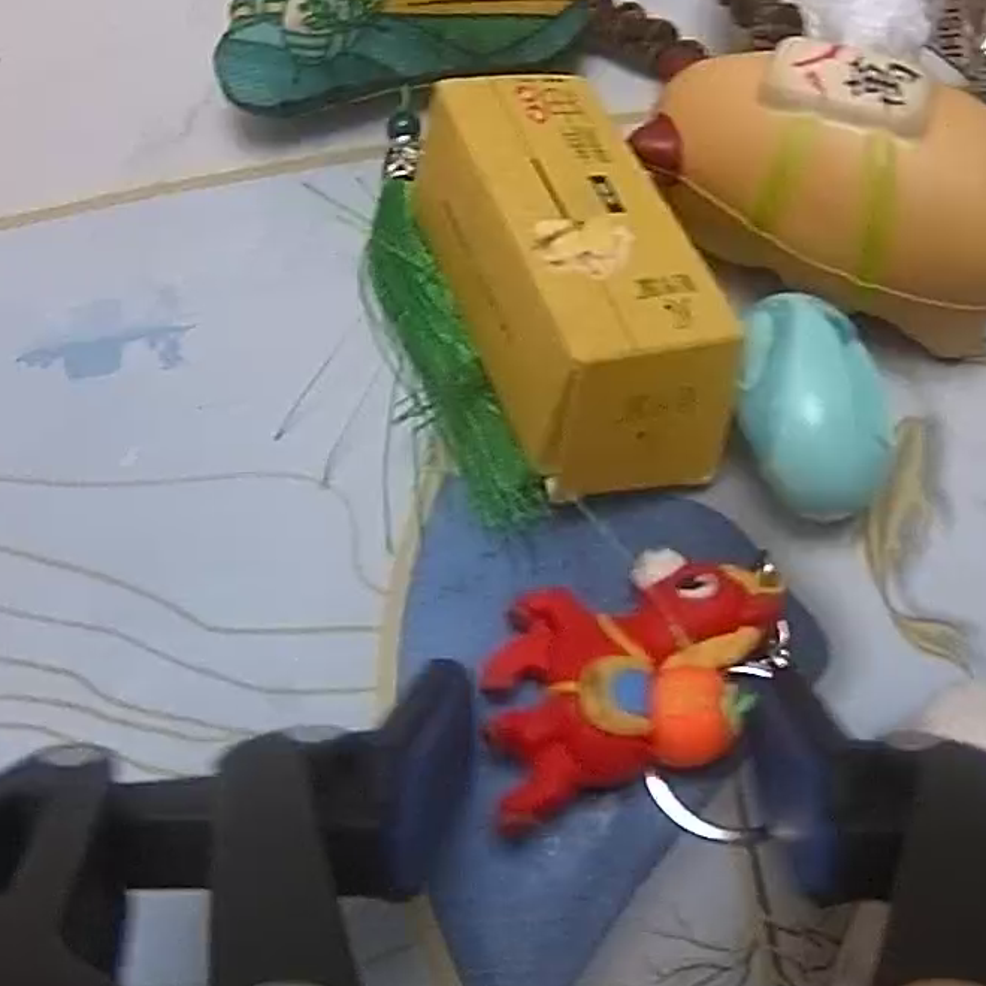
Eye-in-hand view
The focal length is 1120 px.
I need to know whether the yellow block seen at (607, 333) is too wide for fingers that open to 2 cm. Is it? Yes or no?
yes
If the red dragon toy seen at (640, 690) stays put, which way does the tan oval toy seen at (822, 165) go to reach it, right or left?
left
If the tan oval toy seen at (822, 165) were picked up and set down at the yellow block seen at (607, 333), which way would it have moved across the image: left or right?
left
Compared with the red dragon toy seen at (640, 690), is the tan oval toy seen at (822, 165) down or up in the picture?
up
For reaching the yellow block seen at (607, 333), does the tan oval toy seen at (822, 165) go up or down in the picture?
down
